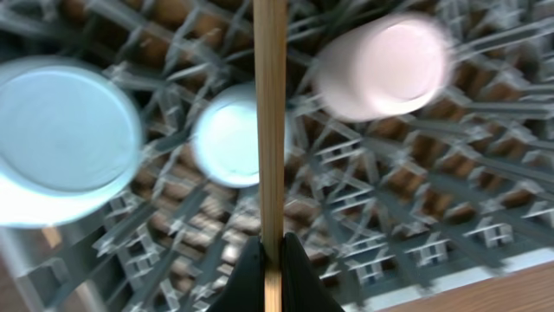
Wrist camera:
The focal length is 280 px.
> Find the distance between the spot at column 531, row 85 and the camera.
25.0 centimeters
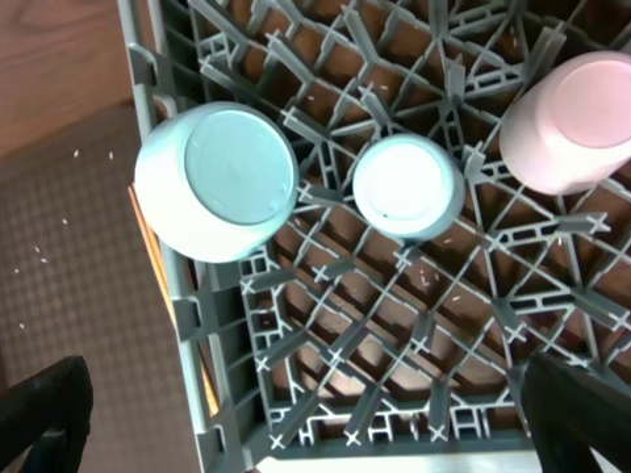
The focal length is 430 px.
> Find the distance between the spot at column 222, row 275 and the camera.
34.8 centimeters
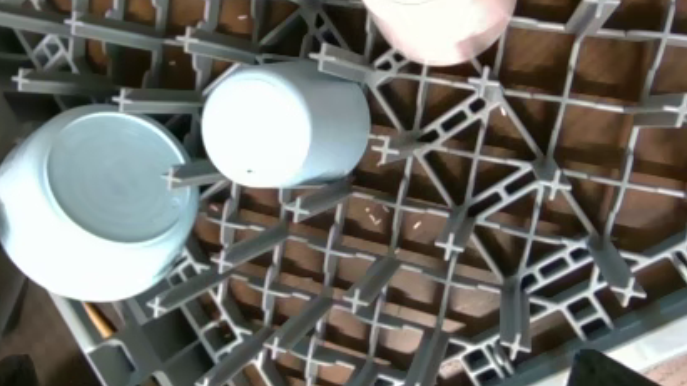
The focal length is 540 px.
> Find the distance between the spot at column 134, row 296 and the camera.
35.3 centimeters
